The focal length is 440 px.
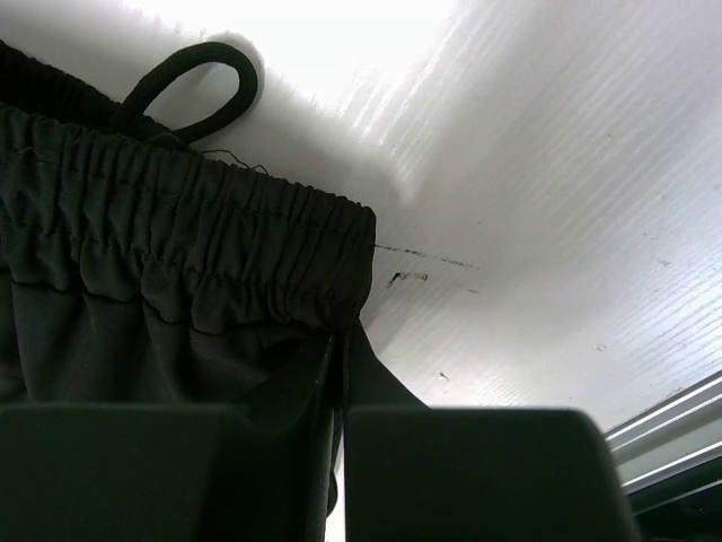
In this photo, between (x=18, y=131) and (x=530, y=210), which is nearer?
(x=18, y=131)

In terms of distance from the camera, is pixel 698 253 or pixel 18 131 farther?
pixel 698 253

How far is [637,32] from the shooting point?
0.101m

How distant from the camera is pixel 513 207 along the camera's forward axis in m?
0.132

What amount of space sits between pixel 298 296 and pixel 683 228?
4.61 inches

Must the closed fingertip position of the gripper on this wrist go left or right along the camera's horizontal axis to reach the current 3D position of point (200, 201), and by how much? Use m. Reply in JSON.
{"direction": "left", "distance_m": 0.037}

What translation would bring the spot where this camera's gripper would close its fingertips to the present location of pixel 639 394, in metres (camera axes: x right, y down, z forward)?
(0.122, 0.032, 0.033)

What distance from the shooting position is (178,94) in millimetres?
119

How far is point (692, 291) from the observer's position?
0.147 metres

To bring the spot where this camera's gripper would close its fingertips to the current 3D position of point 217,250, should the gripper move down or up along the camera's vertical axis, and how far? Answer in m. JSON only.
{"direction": "up", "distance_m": 0.024}

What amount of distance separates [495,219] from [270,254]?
0.225 ft

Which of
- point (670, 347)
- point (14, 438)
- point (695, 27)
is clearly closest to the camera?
point (14, 438)

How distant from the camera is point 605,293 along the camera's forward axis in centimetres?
15.0

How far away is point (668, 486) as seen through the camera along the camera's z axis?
223 millimetres

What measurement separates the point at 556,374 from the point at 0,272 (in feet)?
0.639

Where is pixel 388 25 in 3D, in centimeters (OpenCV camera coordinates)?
(0.6, -6.0, 10.4)

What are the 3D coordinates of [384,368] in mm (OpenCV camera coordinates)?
(5, 20, 100)

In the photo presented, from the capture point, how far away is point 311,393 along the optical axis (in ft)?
0.277

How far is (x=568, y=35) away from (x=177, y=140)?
0.336ft

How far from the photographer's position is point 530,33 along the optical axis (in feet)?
0.337

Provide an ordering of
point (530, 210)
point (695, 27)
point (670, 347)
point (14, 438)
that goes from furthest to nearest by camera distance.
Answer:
point (670, 347) → point (530, 210) → point (695, 27) → point (14, 438)

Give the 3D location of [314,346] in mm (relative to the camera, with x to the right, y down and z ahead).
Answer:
(-12, 18, 115)

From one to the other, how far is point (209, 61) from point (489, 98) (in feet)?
0.234

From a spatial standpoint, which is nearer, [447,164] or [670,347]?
[447,164]

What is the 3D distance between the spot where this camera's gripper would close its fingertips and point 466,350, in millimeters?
54

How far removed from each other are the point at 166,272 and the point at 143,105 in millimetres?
45

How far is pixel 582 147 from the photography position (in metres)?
0.119
